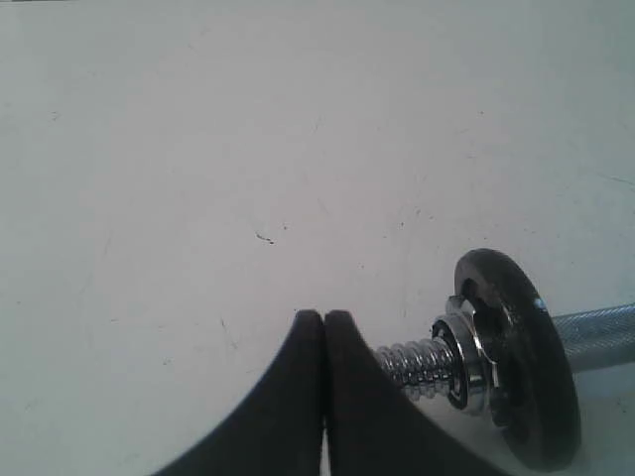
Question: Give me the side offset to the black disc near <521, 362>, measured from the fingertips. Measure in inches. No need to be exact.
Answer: Something like 3 in to the right.

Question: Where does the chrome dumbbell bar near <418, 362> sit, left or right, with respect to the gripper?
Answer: Right!

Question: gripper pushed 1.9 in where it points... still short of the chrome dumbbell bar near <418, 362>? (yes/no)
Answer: Yes

